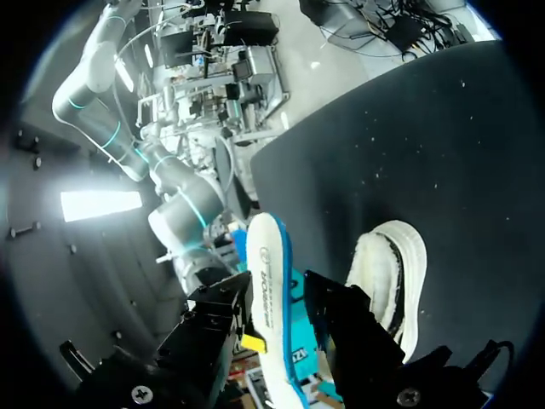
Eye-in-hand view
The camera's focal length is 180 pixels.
- distance from camera to the shoe at x=392, y=272: 13.8 centimeters.
- foreground pick, the point at x=203, y=273 vs the insole at x=265, y=281: The insole at x=265, y=281.
- more remote of the point at x=145, y=315 and the point at x=242, y=257: The point at x=145, y=315.
- Euclidean distance the point at x=242, y=257 to the insole at x=265, y=281: 143.4 centimeters.
- deeper of the point at x=354, y=164 and the point at x=302, y=72: The point at x=302, y=72.
- the point at x=306, y=358 depth from viewpoint: 34.5 centimeters.
- true distance the shoe at x=392, y=272 to the point at x=243, y=207: 119.3 centimeters.
